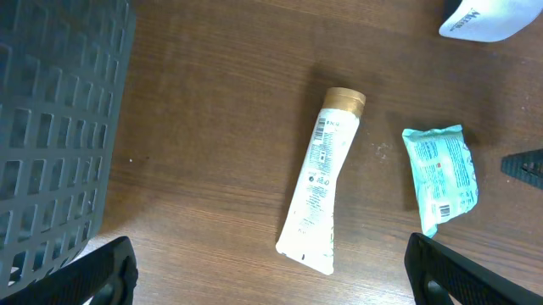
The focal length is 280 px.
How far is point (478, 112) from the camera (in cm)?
36.3
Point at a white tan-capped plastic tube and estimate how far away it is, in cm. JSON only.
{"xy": [306, 238], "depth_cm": 32.4}
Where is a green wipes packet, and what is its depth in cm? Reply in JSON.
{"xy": [439, 156], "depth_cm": 31.7}
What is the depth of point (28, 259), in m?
0.21
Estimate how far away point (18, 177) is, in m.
0.19
